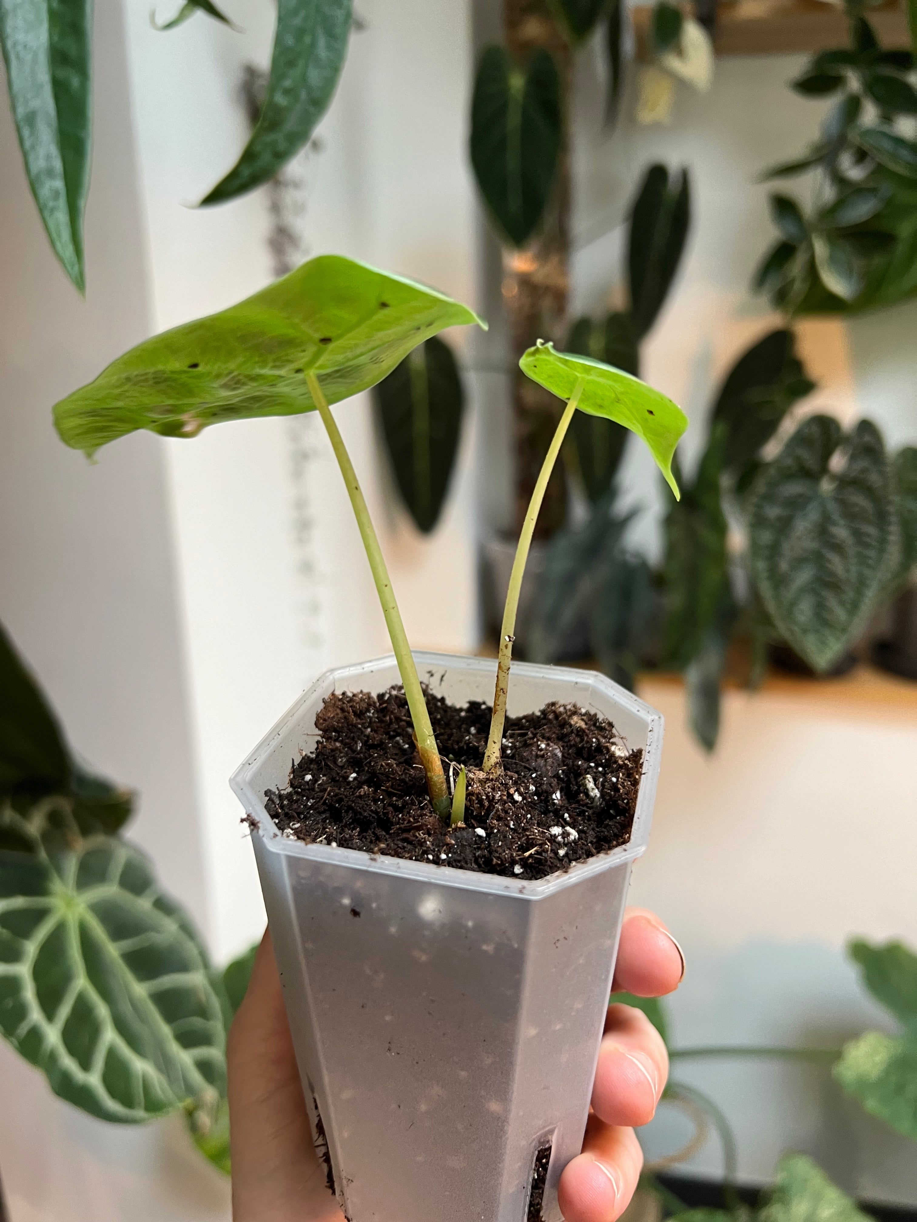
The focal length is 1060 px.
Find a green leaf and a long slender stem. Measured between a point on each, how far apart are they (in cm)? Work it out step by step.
Green leaf: at (263, 353), depth ~ 16.6 cm
Long slender stem: at (387, 611), depth ~ 19.6 cm
Gap in the image plane ~ 4.4 cm
Depth gap = 19.6 - 16.6 = 3.0 cm
Straight-line distance = sqrt(gap in the image plane**2 + depth gap**2) = sqrt(4.4**2 + 3.0**2) = 5.3 cm
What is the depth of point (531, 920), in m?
0.176
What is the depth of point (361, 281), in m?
0.150
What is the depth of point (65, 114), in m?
0.190
